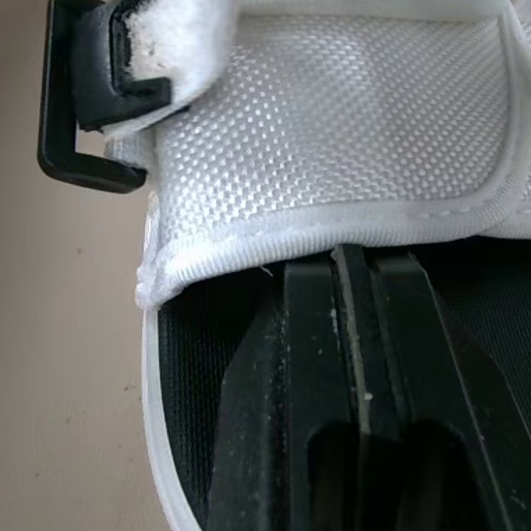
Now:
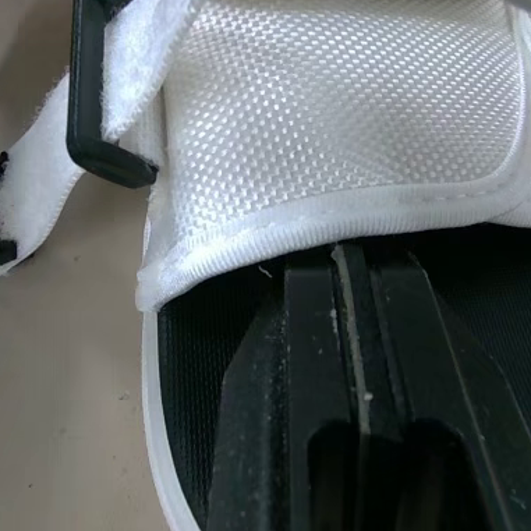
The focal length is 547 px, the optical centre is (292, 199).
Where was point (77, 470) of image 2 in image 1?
[81, 461]
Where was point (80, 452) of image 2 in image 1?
[84, 443]
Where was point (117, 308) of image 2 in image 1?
[121, 300]
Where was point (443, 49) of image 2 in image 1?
moved
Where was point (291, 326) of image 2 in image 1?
on the gripper
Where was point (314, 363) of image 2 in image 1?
on the gripper
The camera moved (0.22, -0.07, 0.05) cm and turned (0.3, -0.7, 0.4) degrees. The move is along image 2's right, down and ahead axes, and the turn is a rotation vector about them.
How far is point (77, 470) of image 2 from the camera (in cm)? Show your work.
Same point in image 1: (81, 461)
Lens distortion: small
With the camera's turn undone = (81, 461) rotated by (-0.3, 0.7, -0.4) degrees = (90, 465)
Disparity in x = 90 - 77 = 13 px
Pixels from centre = 90 - 292 = -202 px
Depth = (focal length * move right - pixels from centre * move ahead) / disparity = (547 * 0.22 - (-202) * 0.05) / 13 = (120.34 - (-10.1)) / 13 = 130.44 / 13 = 10.0 cm
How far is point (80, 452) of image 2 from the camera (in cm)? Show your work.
Same point in image 1: (84, 443)
Lens distortion: small
With the camera's turn undone = (84, 443) rotated by (-0.3, 0.7, -0.4) degrees = (93, 447)
Disparity in x = 93 - 80 = 13 px
Pixels from centre = 93 - 292 = -199 px
Depth = (focal length * move right - pixels from centre * move ahead) / disparity = (547 * 0.22 - (-199) * 0.05) / 13 = (120.34 - (-9.95)) / 13 = 130.29 / 13 = 10.0 cm
